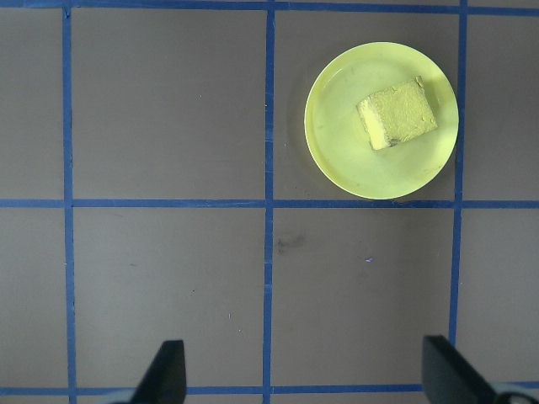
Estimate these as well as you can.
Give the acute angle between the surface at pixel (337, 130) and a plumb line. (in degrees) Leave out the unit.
89

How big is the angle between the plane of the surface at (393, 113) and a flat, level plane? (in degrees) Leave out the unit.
4

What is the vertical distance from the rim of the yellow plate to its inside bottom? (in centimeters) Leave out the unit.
1.4

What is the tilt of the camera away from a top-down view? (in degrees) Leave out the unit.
4

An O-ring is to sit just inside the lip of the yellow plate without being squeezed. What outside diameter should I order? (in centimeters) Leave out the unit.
17.3

